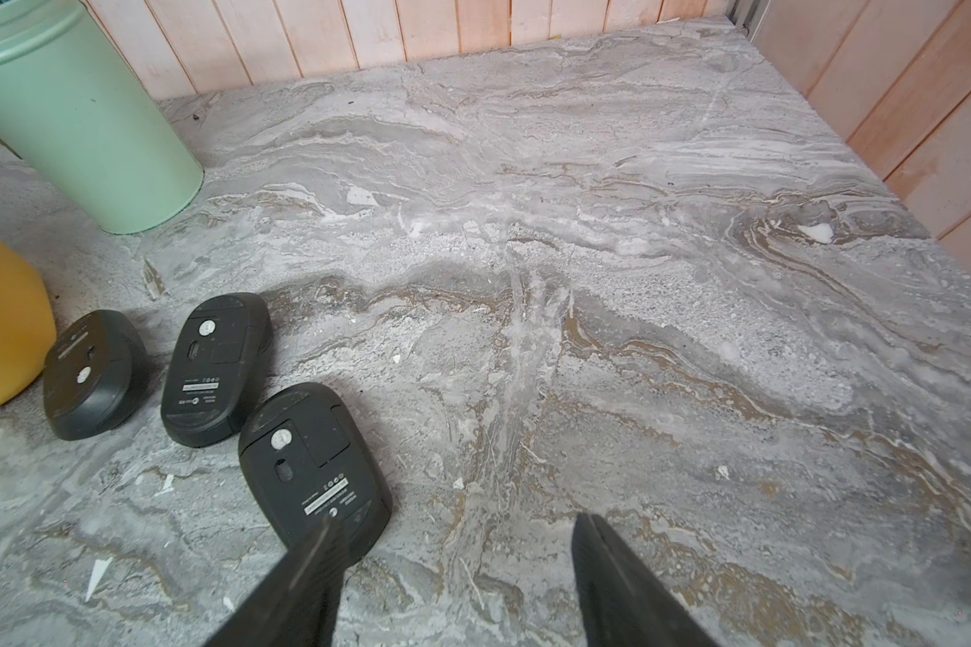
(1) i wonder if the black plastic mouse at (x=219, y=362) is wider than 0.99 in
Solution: Yes.
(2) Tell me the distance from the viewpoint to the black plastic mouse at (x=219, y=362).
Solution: Its depth is about 9.5 in.
